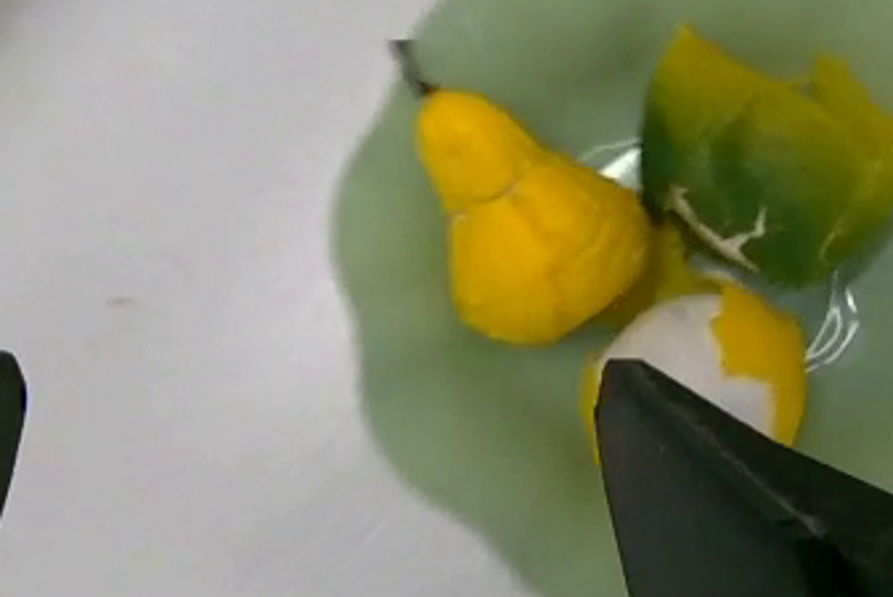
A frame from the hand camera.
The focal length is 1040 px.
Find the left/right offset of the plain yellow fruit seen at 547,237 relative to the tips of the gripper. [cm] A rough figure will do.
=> right: 7cm
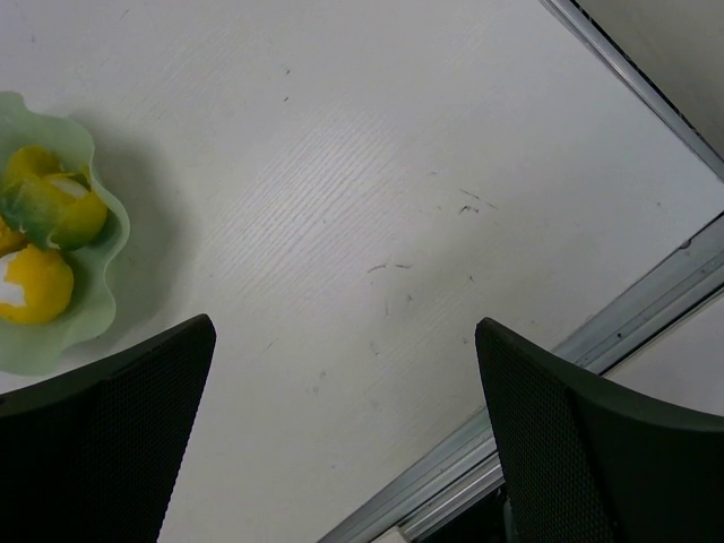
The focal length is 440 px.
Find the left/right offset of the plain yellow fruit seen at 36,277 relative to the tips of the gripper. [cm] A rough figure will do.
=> left: 26cm
